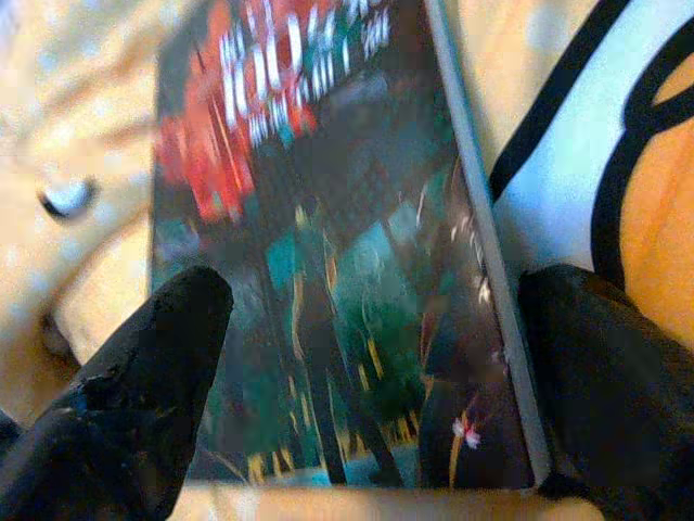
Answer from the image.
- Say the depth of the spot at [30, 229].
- Around 24.7cm
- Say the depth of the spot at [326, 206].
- Around 12.3cm
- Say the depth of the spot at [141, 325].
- Around 7.2cm
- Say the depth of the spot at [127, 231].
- Around 22.5cm
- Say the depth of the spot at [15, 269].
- Around 24.3cm
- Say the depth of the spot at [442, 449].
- Around 9.2cm
